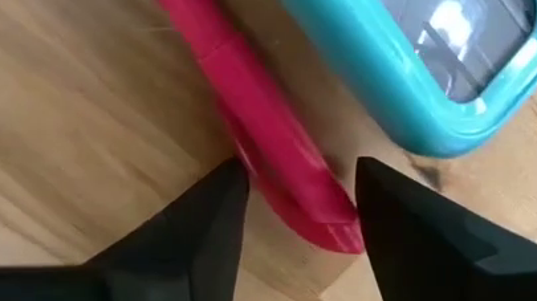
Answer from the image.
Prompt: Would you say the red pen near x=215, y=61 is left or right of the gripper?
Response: Left.

